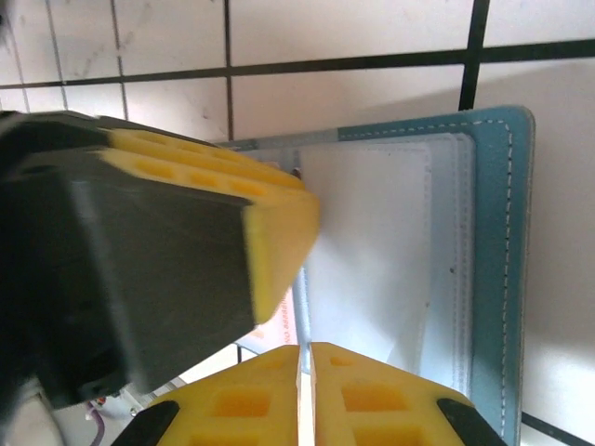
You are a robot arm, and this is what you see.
(1) What is the direct line distance between the spot at pixel x=452, y=221 and the spot at pixel x=229, y=381? I need it in cm.
Solution: 6
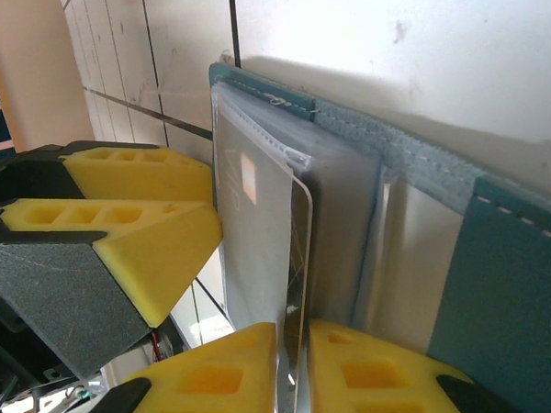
(2) What is the direct line distance between the spot at pixel x=481, y=402 and the spot at pixel x=151, y=339? I need it in cm.
Solution: 40
